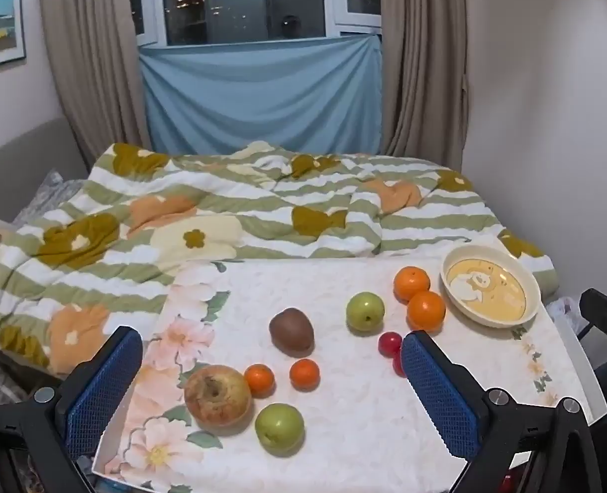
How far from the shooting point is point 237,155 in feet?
4.47

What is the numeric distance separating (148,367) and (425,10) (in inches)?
65.46

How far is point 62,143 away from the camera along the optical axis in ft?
3.82

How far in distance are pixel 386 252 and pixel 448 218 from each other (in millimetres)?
324

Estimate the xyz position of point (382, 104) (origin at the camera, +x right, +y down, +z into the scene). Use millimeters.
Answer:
(431, -740, 1452)

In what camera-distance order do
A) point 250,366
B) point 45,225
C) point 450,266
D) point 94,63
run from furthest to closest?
point 94,63, point 45,225, point 450,266, point 250,366

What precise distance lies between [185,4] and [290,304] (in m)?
1.65

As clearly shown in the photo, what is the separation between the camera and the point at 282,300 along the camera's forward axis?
0.47 m

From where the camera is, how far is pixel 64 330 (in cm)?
59.8

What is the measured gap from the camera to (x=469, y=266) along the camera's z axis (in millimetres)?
514

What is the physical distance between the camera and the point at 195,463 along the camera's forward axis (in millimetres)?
259

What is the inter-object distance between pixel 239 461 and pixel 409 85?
1.58 meters

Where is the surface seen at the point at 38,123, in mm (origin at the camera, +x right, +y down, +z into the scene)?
(-1303, -624, 1004)

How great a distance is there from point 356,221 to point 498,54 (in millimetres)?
1034

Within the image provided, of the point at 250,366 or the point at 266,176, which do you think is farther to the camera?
the point at 266,176

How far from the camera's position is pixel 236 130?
158.2 cm

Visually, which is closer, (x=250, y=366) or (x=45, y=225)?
(x=250, y=366)

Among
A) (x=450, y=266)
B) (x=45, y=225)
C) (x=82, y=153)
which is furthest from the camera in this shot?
(x=82, y=153)

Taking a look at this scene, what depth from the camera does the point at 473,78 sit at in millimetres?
1166

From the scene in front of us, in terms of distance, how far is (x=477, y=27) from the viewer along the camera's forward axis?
99.7cm

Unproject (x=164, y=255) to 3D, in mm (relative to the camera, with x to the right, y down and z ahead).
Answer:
(-396, 26, 817)

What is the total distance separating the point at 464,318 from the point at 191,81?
161.7 centimetres

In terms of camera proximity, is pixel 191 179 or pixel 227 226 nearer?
pixel 227 226
